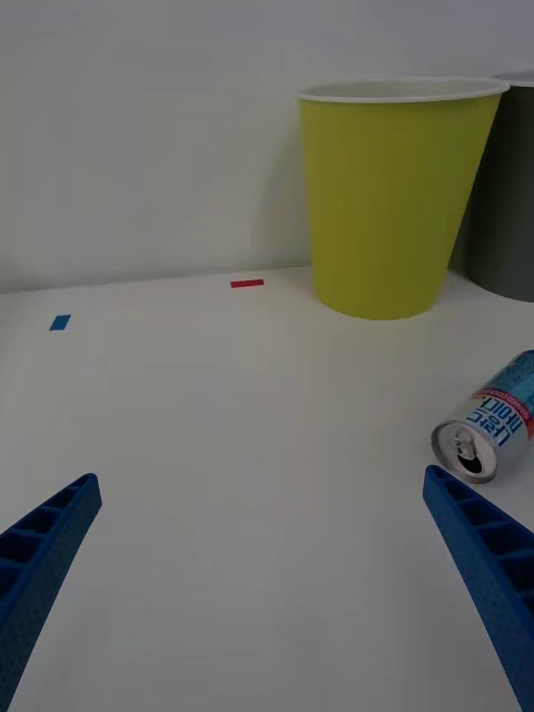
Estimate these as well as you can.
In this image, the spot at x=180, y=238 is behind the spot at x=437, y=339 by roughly fourteen centimetres.
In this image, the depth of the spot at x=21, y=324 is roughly fifty-six centimetres.
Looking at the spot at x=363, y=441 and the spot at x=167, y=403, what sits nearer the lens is the spot at x=363, y=441.
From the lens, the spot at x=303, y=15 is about forty-eight centimetres away.
